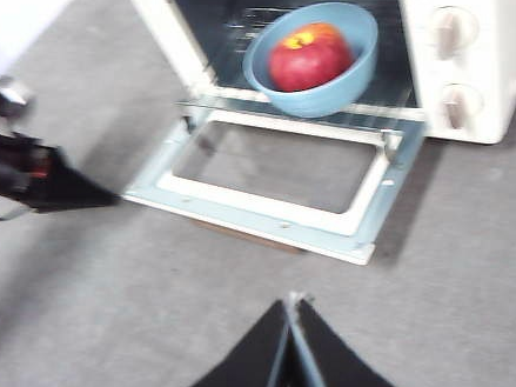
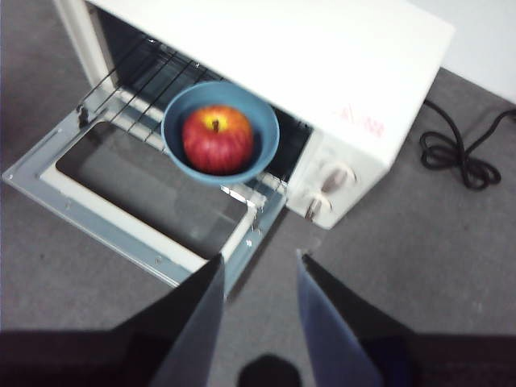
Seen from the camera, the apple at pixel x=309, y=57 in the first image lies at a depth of 44.9 cm.
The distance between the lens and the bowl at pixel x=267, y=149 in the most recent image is 37.3 cm.
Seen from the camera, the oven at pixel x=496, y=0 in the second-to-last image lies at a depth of 36.0 cm.
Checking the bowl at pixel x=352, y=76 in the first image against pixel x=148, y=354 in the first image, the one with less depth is the bowl at pixel x=352, y=76 in the first image.
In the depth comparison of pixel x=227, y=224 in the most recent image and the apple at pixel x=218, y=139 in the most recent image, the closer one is the apple at pixel x=218, y=139 in the most recent image.
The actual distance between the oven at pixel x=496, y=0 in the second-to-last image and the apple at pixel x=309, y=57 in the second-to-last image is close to 15.0 cm.
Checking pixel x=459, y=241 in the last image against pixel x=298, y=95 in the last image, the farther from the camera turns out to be pixel x=459, y=241 in the last image.
